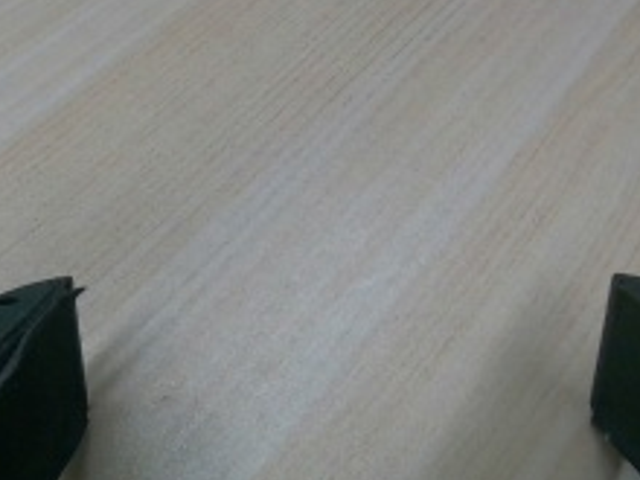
(1) From the camera's point of view, is pixel (626, 292) more than 0.1 m away? (yes/no)
Solution: No.
(2) How distant is pixel (158, 36) from pixel (490, 59), in meters?
Solution: 0.077 m.
(3) How far away from the viewer does pixel (490, 59) sit, in meters?
Solution: 0.149 m.
(4) Looking at this photo, what's the depth of pixel (158, 36), in meters?
Solution: 0.147 m.
(5) If I'm looking through this camera, how far away is pixel (519, 461), in meters?
Solution: 0.102 m.
(6) How far away from the viewer does pixel (600, 205) sit, in meters?
Solution: 0.129 m.
(7) Estimate depth: pixel (295, 216). [meters]
Solution: 0.123 m.
(8) Can you tell how far pixel (638, 391) is from the camera, in meters?
Solution: 0.080 m.
